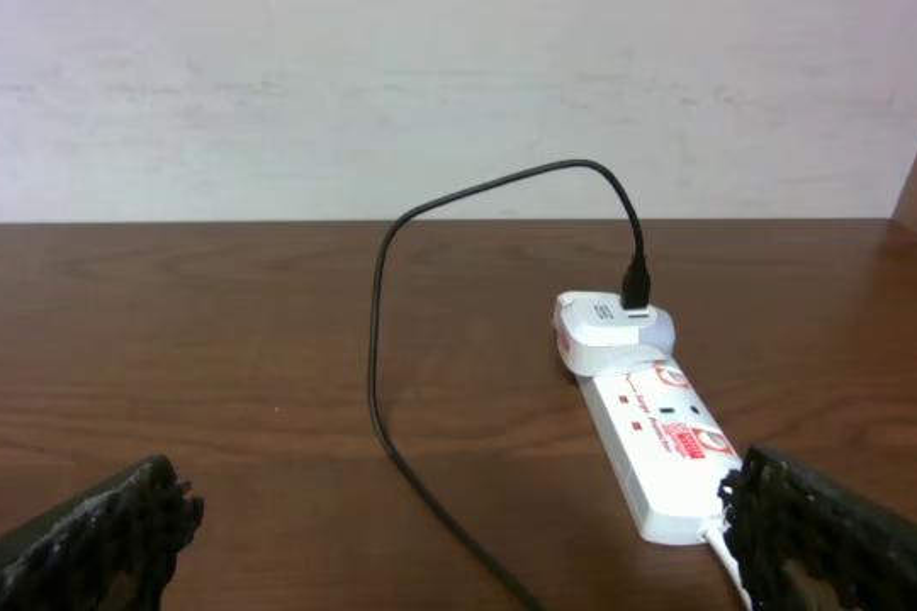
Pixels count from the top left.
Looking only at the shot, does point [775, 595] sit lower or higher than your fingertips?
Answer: lower
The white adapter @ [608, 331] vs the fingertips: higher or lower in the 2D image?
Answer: higher
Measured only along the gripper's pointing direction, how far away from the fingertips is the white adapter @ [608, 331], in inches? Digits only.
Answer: 9.0
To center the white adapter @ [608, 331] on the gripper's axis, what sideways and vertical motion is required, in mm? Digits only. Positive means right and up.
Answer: [97, -85]
